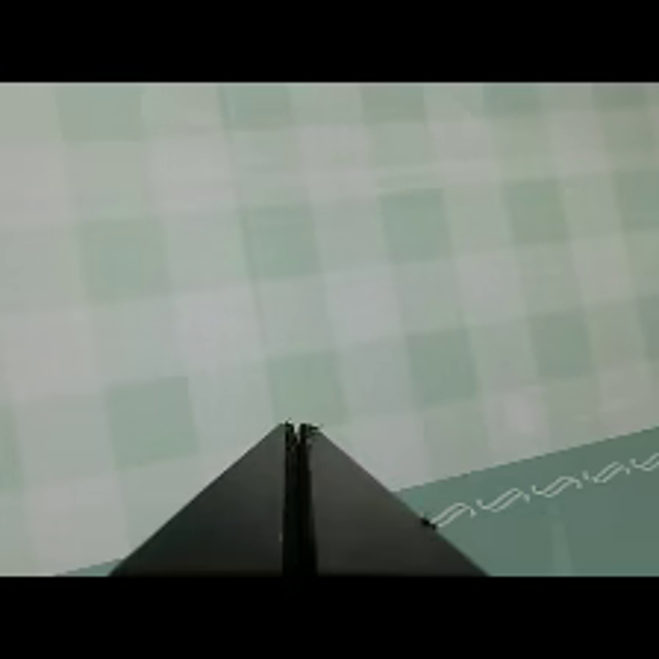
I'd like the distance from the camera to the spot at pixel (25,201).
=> The camera is separated from the spot at pixel (25,201) by 32.4 cm.
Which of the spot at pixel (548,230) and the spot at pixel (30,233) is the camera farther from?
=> Given the spot at pixel (548,230) and the spot at pixel (30,233), the farther one from the lens is the spot at pixel (548,230).
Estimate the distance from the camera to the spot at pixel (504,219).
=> The scene depth at the spot at pixel (504,219) is 40.1 cm.
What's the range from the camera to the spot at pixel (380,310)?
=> The depth of the spot at pixel (380,310) is 37.3 cm.
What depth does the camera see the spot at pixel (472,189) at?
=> The spot at pixel (472,189) sits 39.6 cm from the camera.
